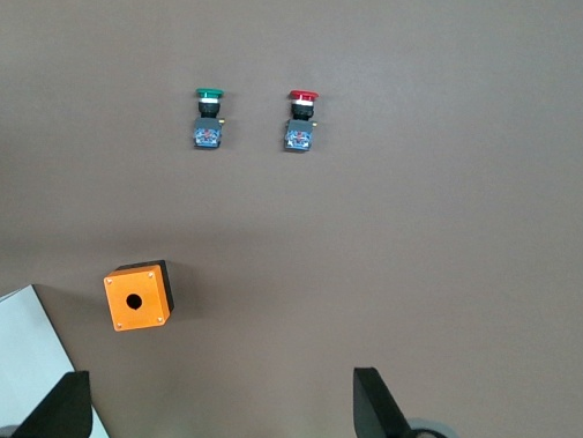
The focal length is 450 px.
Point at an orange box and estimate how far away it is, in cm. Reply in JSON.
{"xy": [137, 288], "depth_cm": 60.7}
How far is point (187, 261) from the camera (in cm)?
66.1
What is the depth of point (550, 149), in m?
0.61
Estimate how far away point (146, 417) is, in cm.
70.4
